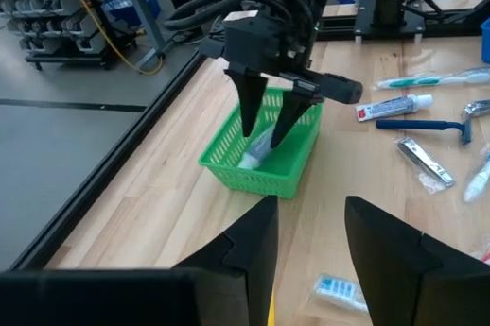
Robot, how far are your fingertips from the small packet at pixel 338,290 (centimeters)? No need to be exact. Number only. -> 19
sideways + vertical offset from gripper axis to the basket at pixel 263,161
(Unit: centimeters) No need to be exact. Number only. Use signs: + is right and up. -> (-4, -8)
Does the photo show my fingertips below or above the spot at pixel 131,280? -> above
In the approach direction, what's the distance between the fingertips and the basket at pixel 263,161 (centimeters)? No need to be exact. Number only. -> 28
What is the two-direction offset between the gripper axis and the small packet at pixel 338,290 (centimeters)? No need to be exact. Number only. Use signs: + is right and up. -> (4, -14)
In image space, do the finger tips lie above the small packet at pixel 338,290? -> yes
